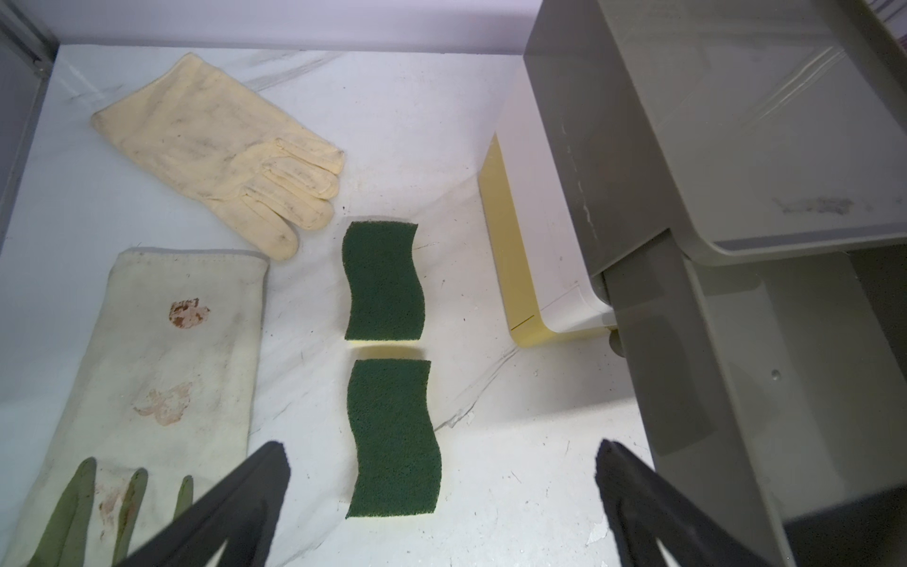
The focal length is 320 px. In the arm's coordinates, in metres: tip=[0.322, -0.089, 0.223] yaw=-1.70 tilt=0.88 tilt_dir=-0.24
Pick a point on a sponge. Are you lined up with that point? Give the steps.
Sponge: pixel (398, 453)
Where the gripper would land if lowered straight down: (415, 436)
Gap right in the image ≈ -0.014 m
Gap up in the image ≈ -0.012 m
Image right, in the arm's axes = (cos(yaw), sin(yaw)) = (cos(-1.70), sin(-1.70)) = (-0.129, -0.992)
Image up, in the arm's axes = (-sin(yaw), cos(yaw)) = (0.992, -0.129)
Move = gap right × image right + gap up × image up = -0.014 × (-0.129, -0.992) + (-0.012) × (0.992, -0.129) = (-0.010, 0.015) m
Goal = tip + move = (0.322, -0.089) + (-0.010, 0.015) = (0.312, -0.074) m
Length of the move = √((-0.010)² + 0.015²) = 0.018 m
Lined up (within 0.02 m)? 0.018 < 0.02, so yes
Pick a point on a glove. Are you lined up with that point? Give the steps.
Glove: pixel (193, 126)
Where the gripper would land if lowered straight down: (415, 436)
Gap right in the image ≈ -0.251 m
Gap up in the image ≈ 0.286 m
Image right, in the arm's axes = (cos(yaw), sin(yaw)) = (cos(-1.70), sin(-1.70)) = (-0.129, -0.992)
Image up, in the arm's axes = (-sin(yaw), cos(yaw)) = (0.992, -0.129)
Move = gap right × image right + gap up × image up = -0.251 × (-0.129, -0.992) + 0.286 × (0.992, -0.129) = (0.316, 0.212) m
Goal = tip + move = (0.322, -0.089) + (0.316, 0.212) = (0.638, 0.123) m
Length of the move = √(0.316² + 0.212²) = 0.381 m
Lined up (within 0.02 m)? 0.381 ≥ 0.02, so no
